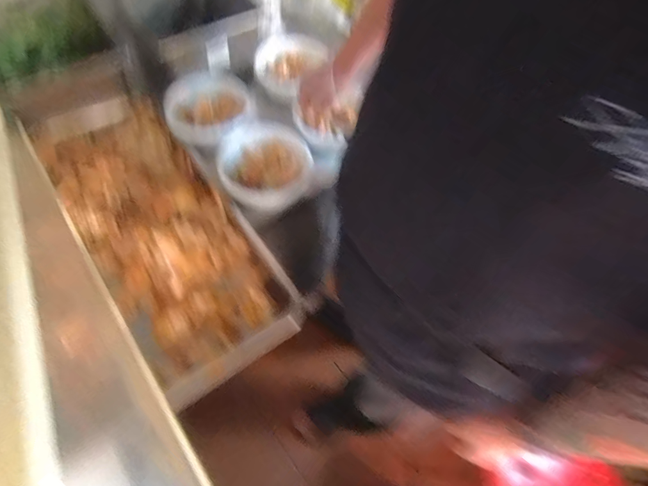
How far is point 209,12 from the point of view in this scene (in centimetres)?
102.9

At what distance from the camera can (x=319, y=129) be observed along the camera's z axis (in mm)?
785

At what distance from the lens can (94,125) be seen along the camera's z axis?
2.405 ft

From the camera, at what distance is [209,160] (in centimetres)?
75.2

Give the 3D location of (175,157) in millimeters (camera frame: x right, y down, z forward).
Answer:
(-300, -169, 733)

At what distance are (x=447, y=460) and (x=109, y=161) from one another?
126.4cm

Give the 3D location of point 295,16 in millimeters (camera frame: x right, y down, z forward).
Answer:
(-82, -599, 1012)

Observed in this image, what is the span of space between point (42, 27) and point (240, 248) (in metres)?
0.68

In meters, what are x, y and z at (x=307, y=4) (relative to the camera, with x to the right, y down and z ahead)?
(-0.051, -0.633, 1.018)

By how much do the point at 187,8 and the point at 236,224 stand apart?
27.93 inches

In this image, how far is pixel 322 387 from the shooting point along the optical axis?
1371 millimetres

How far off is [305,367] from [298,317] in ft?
3.01

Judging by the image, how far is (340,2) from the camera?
1.05 m

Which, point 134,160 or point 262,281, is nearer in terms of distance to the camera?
point 262,281

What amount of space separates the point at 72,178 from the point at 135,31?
0.48 meters

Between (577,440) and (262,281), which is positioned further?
(262,281)

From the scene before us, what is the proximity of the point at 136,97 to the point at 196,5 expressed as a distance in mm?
392

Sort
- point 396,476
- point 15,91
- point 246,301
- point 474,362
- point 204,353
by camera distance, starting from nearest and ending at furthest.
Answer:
point 474,362
point 204,353
point 246,301
point 15,91
point 396,476

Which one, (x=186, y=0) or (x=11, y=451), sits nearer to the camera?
(x=11, y=451)

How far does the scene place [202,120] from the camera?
31.29 inches

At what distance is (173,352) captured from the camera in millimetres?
510

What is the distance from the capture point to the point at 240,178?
2.285 ft

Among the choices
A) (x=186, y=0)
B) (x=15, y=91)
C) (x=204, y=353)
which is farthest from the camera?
(x=186, y=0)
